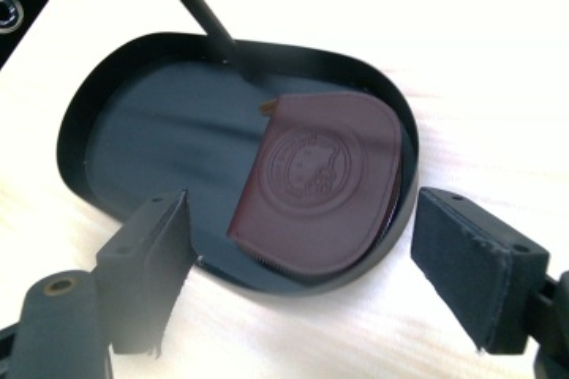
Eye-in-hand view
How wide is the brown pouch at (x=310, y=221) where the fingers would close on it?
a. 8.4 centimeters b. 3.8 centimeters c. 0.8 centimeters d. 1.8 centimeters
a

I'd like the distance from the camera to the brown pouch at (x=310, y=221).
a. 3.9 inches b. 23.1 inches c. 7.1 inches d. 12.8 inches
c

